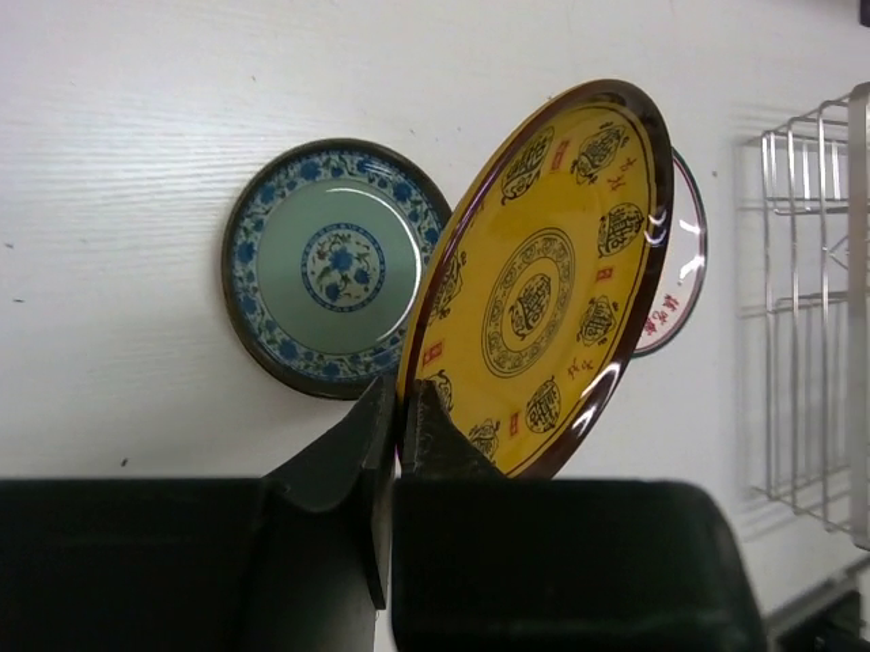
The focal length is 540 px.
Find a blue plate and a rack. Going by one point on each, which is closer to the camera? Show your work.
Blue plate: at (333, 231), depth ~ 32.0 cm
Rack: at (813, 155), depth ~ 58.1 cm
Comparison: 32.0 < 58.1
Closer to the camera: blue plate
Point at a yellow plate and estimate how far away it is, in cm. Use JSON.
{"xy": [533, 306], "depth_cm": 18.9}
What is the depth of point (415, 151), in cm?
35.5
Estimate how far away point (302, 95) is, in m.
0.317
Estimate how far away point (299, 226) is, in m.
0.310
